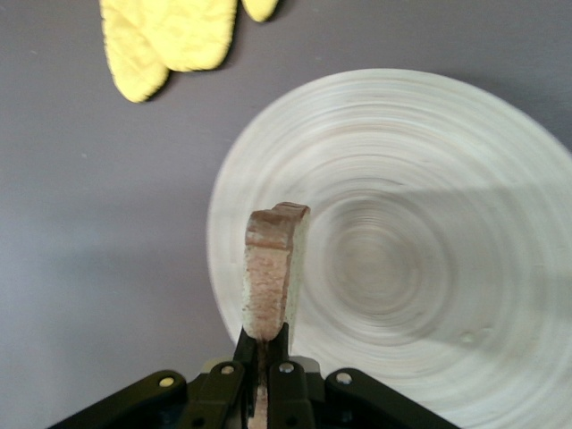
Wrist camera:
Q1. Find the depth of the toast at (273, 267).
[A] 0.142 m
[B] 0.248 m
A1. A

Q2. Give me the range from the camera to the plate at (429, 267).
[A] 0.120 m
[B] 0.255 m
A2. B

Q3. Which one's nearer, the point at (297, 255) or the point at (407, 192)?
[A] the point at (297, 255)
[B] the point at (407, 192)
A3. A

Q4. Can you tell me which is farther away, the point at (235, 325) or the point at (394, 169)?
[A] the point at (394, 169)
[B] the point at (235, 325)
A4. B

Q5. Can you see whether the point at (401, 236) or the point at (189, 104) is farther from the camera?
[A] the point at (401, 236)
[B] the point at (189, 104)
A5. B

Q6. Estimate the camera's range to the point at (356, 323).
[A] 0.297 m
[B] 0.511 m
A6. A

